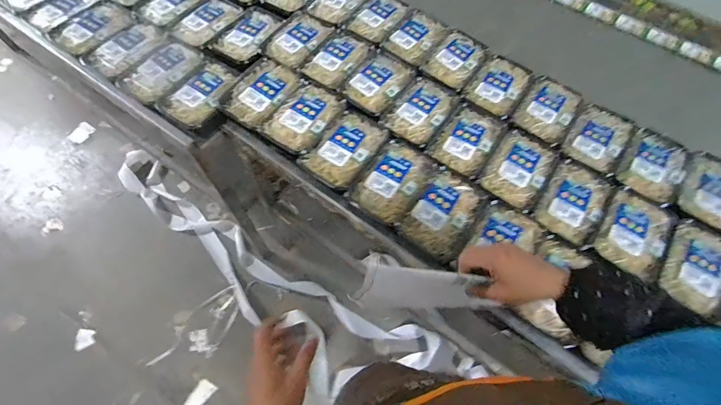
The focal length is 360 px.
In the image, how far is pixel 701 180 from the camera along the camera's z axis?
758mm

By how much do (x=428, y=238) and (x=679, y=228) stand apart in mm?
499

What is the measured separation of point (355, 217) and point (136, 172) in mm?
1479

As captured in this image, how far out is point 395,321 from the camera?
4.542ft

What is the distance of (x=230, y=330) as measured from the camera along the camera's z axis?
145.0cm

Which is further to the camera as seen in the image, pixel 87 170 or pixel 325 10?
pixel 87 170

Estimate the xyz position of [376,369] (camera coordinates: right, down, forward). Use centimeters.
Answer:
(3.8, 39.6, 84.8)

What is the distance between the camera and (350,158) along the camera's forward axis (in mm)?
748

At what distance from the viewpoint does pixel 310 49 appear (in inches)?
35.42

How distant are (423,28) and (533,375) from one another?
37.40 inches

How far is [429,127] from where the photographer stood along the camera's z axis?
0.80 m

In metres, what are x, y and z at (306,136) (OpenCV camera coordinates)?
(-0.114, -0.141, 0.764)

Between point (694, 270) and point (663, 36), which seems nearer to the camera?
point (694, 270)

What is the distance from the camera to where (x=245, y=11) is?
0.96 metres

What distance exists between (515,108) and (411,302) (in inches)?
29.99

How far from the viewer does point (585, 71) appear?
1.27 metres

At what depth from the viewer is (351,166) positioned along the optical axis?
0.73m

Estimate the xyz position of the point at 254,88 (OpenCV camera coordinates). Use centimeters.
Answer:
(-24.0, -25.7, 80.9)

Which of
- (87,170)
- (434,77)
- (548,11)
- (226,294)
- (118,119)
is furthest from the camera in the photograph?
(87,170)

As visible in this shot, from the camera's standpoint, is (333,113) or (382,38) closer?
(333,113)

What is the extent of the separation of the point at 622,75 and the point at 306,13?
103.8cm

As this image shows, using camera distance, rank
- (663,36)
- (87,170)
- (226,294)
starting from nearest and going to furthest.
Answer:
(663,36)
(226,294)
(87,170)

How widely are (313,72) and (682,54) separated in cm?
104.6
